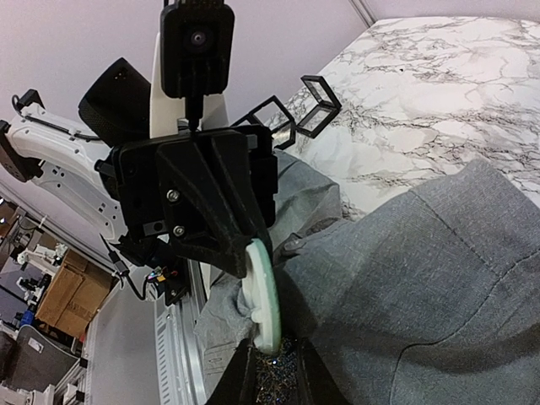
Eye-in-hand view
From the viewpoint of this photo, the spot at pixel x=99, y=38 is 0.490 m away.
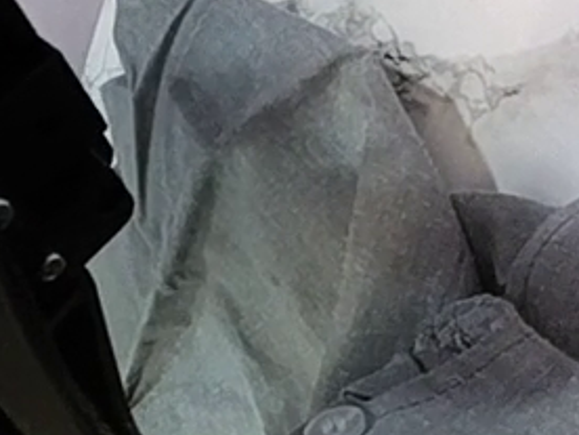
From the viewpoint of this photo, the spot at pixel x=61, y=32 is 0.638 m away.
